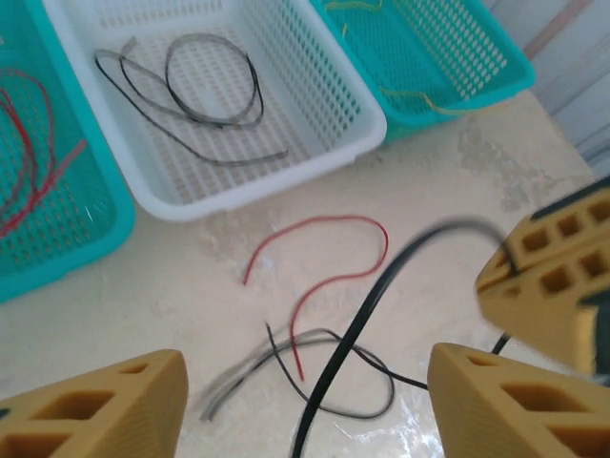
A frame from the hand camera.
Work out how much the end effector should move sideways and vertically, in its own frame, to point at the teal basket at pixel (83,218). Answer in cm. The alignment correction needed for the teal basket at pixel (83,218) in the gripper's own frame is 22.7 cm to the left and 8.8 cm down.
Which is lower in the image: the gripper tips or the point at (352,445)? In the image, the point at (352,445) appears lower than the gripper tips.
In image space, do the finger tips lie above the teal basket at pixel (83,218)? No.
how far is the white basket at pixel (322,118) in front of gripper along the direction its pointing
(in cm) 40.1 cm.
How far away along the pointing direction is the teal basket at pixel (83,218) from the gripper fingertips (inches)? Roughly 10.8 in ahead of the tips.
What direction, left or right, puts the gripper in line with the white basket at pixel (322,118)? It's right for the white basket at pixel (322,118).
